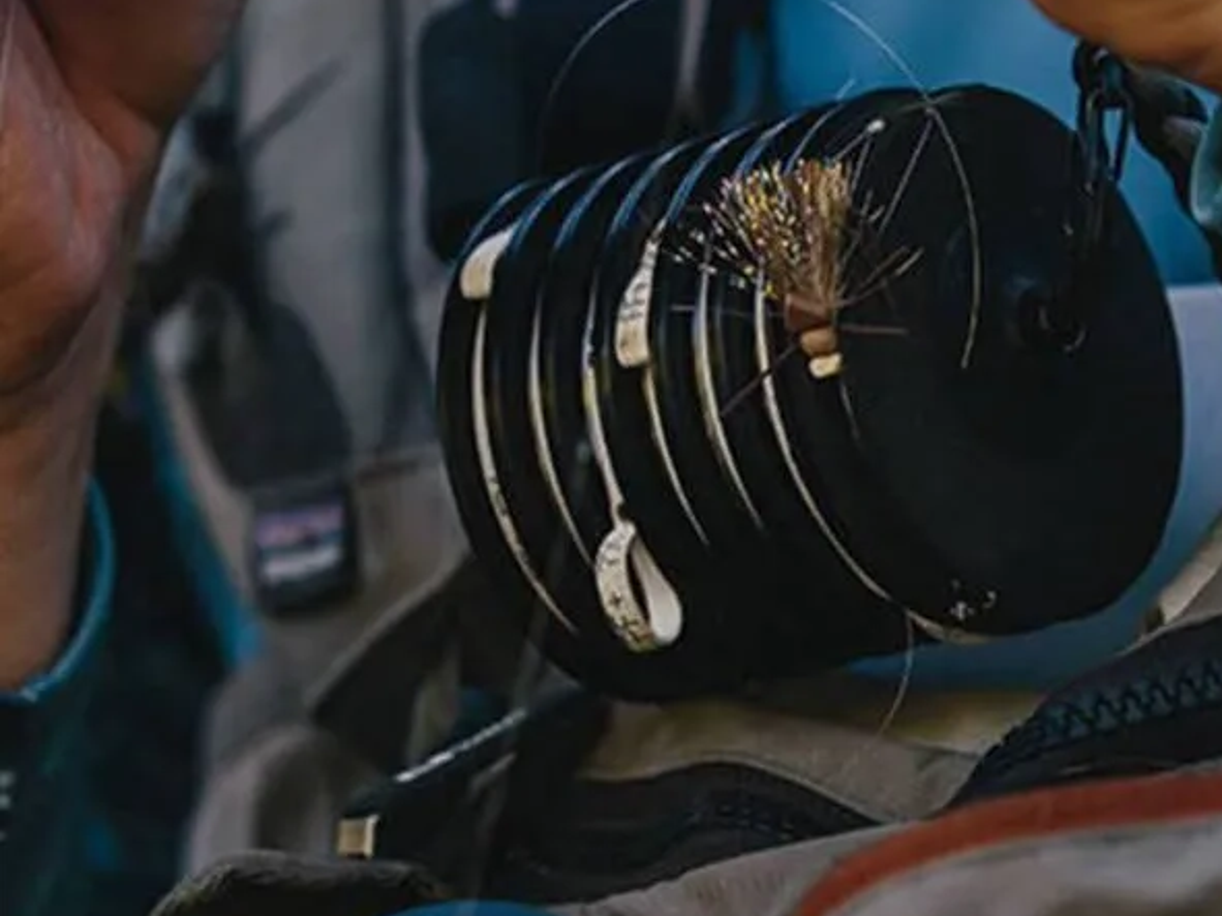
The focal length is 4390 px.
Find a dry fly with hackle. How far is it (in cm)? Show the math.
Location: (795, 249)
Edges: (722, 182), (898, 331)
Span in the image = sqrt((898 - 722)^2 + (331 - 182)^2) = 231 px
Actual span: about 3.1 cm
Distance from the camera = focal length * actual span / span in the image = 4390 * 3.1 / 231 = 58.9 cm
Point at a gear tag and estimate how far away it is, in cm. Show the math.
Location: (304, 551)
Edges: (286, 615), (323, 486)
Span in the image = sqrt((323 - 286)^2 + (615 - 486)^2) = 134 px
Actual span: about 2.6 cm
Distance from the camera = focal length * actual span / span in the image = 4390 * 2.6 / 134 = 85.2 cm
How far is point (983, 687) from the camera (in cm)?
63.8
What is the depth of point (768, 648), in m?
0.635
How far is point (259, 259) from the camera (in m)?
0.901
